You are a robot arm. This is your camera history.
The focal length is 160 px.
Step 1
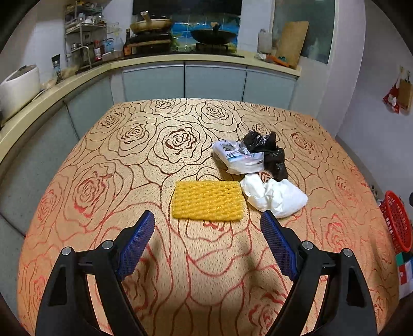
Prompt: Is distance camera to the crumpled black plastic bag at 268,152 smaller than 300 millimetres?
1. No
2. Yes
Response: 2.

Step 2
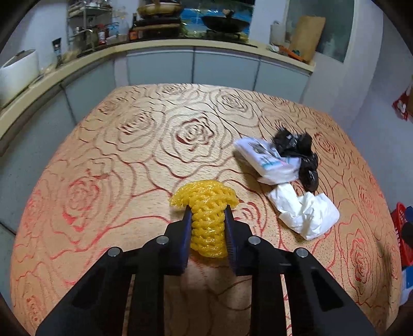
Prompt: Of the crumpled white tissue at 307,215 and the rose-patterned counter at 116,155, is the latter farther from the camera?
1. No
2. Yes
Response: 2.

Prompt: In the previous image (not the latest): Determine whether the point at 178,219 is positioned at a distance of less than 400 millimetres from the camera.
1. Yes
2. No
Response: 1.

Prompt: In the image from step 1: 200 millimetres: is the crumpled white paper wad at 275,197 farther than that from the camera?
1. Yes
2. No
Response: 2.

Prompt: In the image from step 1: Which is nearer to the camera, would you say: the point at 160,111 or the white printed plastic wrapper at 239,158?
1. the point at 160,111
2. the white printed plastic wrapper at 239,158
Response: 2.

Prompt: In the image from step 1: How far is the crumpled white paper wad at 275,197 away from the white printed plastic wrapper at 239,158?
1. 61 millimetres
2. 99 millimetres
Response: 1.

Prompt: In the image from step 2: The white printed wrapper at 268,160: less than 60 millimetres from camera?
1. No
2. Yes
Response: 1.

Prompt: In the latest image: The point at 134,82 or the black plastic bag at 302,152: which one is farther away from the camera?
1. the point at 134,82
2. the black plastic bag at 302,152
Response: 1.

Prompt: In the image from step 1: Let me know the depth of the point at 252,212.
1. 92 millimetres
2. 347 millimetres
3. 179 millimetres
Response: 3.

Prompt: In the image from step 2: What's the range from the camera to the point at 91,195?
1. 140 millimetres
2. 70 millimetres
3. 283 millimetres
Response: 1.

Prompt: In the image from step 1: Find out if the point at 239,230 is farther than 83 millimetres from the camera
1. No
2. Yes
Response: 2.

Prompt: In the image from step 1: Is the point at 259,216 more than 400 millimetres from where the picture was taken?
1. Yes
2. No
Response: 2.

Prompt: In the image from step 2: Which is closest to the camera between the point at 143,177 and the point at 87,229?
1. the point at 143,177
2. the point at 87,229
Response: 2.

